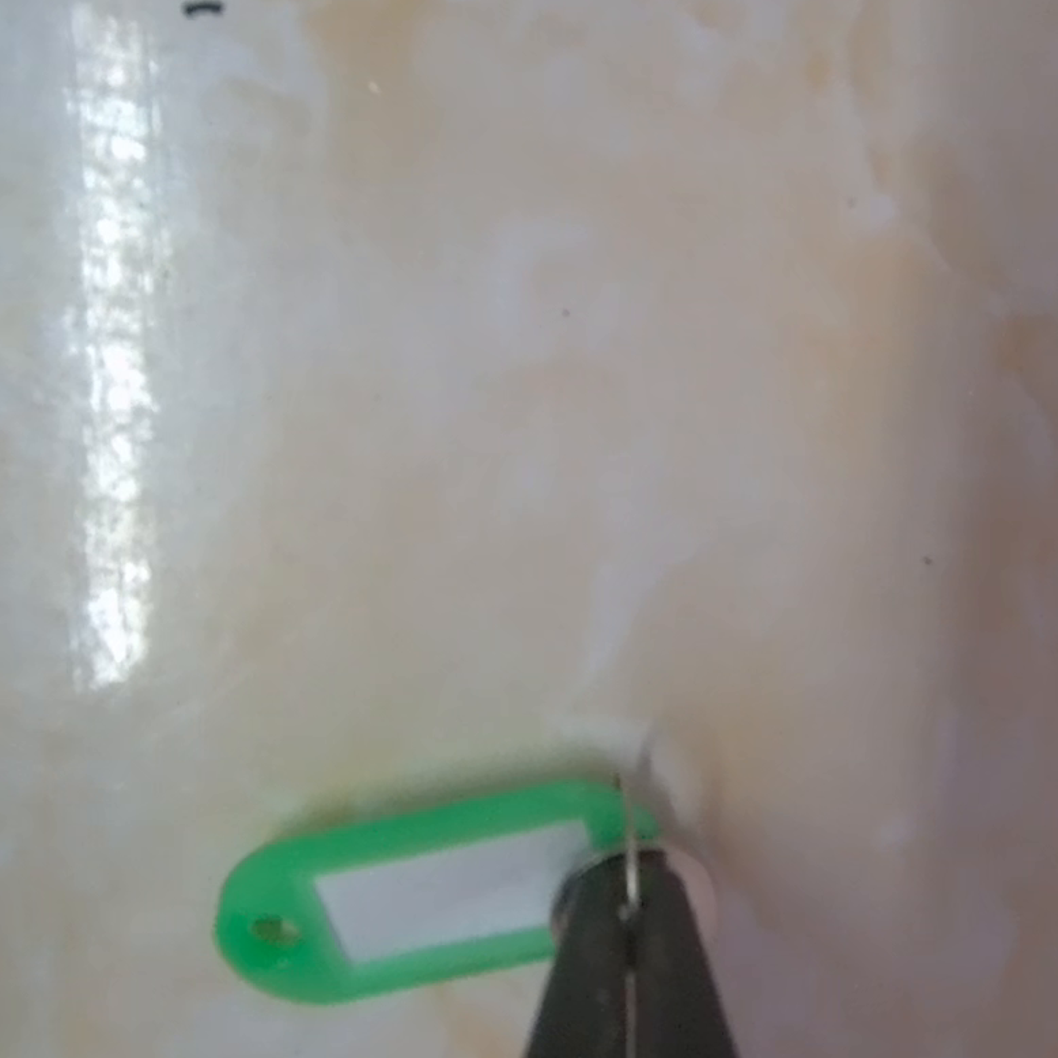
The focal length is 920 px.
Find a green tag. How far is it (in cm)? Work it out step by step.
Pixel: (415, 906)
Edges: (216, 939), (612, 853)
Span in the image = sqrt((612 - 216)^2 + (939 - 853)^2) = 405 px
True span ≈ 4.4 cm
Depth = focal length * true span / span in the image = 920 * 4.4 / 405 = 10.0 cm
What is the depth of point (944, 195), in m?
0.097
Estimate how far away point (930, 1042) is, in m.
0.110
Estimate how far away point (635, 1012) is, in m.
0.074
